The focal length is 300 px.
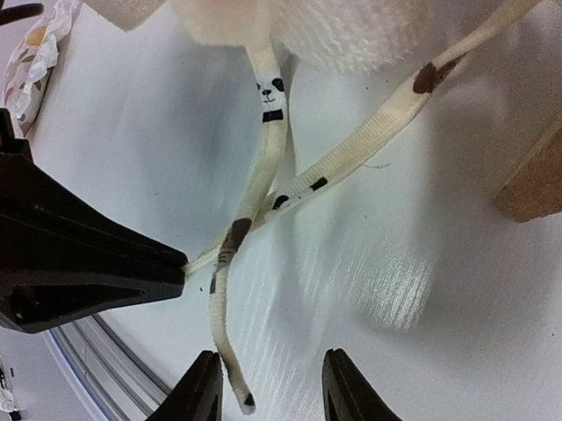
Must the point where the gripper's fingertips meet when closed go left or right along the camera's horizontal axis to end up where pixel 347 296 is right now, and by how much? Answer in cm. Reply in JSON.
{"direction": "right", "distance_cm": 2.8}

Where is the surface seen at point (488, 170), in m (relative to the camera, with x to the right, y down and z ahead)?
(0.074, -0.014, 0.086)

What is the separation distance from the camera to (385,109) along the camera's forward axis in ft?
0.355

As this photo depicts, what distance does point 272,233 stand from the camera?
128mm

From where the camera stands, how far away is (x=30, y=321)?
8.6 cm

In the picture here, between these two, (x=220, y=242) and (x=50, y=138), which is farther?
(x=50, y=138)

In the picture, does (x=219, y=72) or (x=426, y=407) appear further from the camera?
(x=219, y=72)

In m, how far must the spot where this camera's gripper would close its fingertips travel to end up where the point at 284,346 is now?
0.027

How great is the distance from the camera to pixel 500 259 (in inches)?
3.21

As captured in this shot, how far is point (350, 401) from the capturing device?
6.4cm

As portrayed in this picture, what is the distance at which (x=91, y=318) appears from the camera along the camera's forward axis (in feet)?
0.649

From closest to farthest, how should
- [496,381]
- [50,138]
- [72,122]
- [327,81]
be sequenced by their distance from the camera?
1. [496,381]
2. [327,81]
3. [72,122]
4. [50,138]

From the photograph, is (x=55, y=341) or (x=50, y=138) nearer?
(x=55, y=341)

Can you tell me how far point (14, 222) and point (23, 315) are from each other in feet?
0.145

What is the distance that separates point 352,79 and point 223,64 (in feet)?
0.261

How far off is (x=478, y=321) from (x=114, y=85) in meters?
0.300

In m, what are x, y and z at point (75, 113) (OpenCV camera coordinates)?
(-0.224, -0.110, 0.276)

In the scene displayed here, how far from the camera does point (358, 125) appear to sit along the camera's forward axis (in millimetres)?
113

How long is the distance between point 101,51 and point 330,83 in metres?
0.294

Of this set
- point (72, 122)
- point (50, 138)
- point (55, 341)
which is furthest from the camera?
point (50, 138)

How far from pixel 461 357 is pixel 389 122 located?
0.299 feet

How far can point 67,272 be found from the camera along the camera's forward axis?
7.5cm

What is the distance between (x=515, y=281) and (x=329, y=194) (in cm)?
7.8

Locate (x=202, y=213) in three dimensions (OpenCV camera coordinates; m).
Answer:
(-0.037, 0.001, 0.150)

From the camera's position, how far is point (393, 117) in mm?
106

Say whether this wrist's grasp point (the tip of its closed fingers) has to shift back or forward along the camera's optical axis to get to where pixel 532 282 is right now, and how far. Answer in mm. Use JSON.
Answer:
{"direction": "back", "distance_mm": 19}

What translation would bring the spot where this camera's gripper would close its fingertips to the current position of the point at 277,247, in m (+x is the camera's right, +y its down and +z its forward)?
(0.001, -0.037, 0.033)
